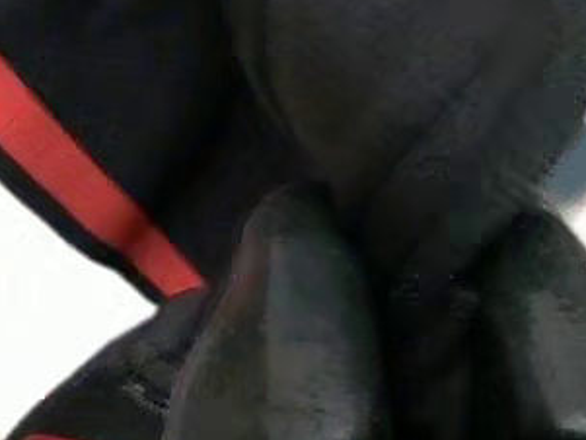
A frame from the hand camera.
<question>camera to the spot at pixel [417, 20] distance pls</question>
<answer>The depth is 3 inches.</answer>
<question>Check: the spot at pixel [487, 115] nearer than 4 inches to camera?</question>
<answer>yes</answer>
